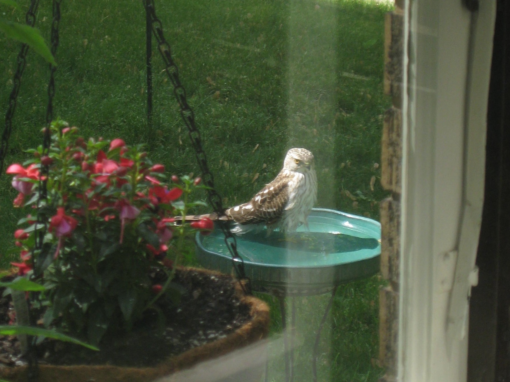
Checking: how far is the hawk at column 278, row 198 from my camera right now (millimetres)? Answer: Its depth is about 2205 millimetres.
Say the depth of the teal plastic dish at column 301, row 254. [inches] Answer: I'd estimate 79.0 inches.
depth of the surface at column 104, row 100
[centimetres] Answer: Looks like 262.9 centimetres.
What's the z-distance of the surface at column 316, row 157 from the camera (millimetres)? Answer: 2245 millimetres.
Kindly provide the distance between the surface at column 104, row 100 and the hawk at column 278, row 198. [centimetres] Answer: Estimated: 72.3 centimetres.
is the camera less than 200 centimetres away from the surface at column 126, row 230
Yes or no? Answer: yes
